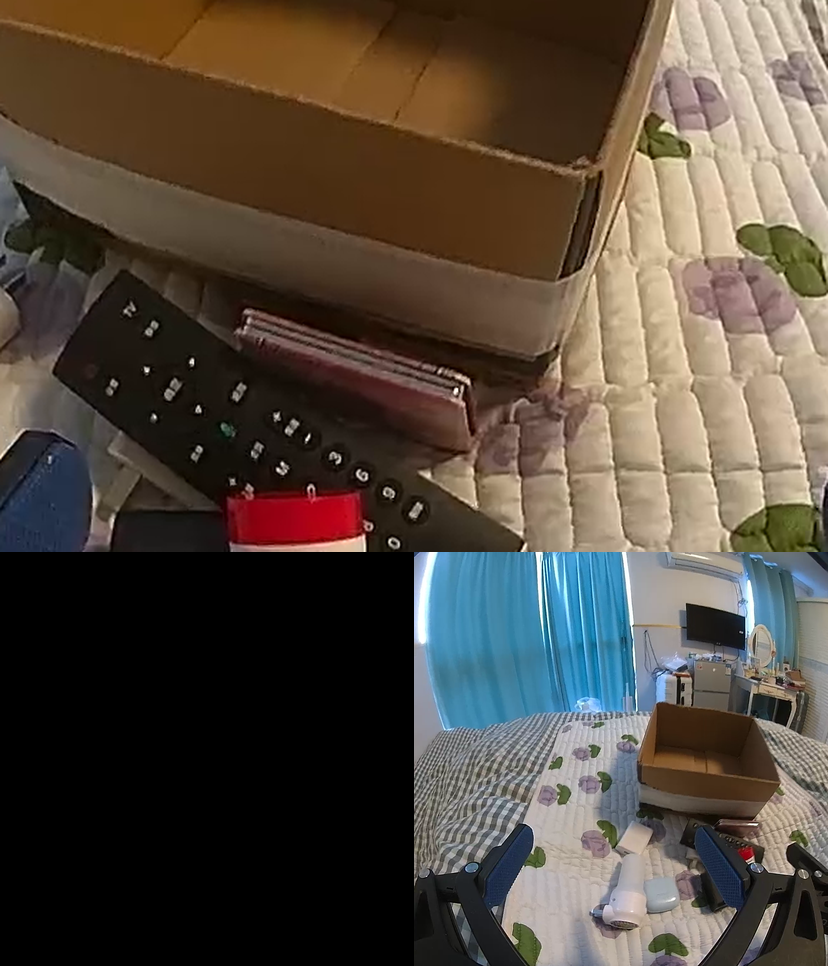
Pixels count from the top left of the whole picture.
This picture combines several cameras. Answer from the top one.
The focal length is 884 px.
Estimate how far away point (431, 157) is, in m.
0.210
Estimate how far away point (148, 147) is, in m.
0.241
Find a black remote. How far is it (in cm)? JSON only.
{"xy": [277, 444], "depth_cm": 24.2}
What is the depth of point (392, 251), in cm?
24.1
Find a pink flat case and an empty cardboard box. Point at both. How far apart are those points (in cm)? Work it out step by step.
Pink flat case: pixel (362, 355), depth ≈ 23.9 cm
Empty cardboard box: pixel (319, 27), depth ≈ 39.8 cm
Offset across the image ≈ 12.6 cm
Depth offset = 39.8 - 23.9 = 15.9 cm
Total distance = sqrt(offset across the image^2 + depth offset^2) = sqrt(12.6^2 + 15.9^2) = 20.3 cm
